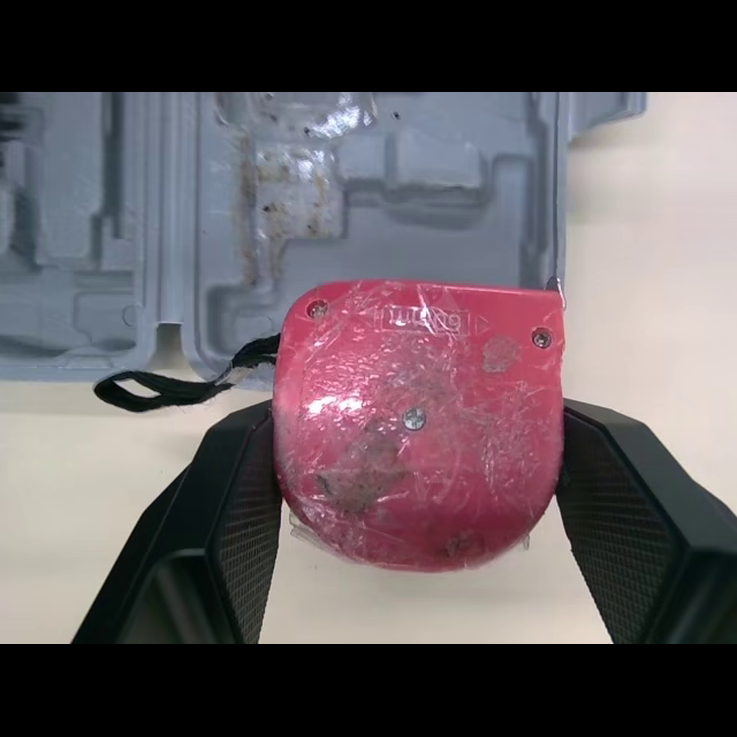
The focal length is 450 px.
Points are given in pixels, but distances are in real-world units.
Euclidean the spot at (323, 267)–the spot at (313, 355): 8 cm
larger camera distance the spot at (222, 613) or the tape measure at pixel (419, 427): the tape measure at pixel (419, 427)
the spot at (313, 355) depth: 9 cm
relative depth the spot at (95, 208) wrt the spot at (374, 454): 7 cm
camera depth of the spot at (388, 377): 9 cm
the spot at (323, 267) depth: 16 cm
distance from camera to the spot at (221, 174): 15 cm
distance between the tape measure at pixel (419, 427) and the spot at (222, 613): 4 cm
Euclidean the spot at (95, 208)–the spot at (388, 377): 13 cm
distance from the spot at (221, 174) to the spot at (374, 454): 12 cm
